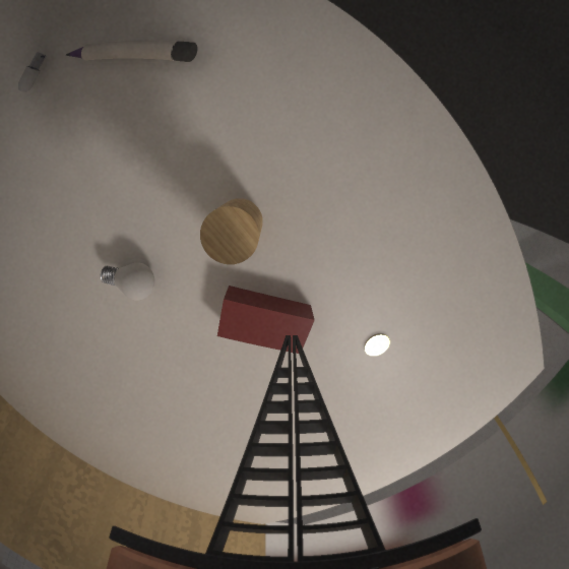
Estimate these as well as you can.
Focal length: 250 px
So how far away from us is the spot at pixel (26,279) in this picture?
Estimated at 16.9 cm.
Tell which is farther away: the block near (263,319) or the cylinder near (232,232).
Farther: the block
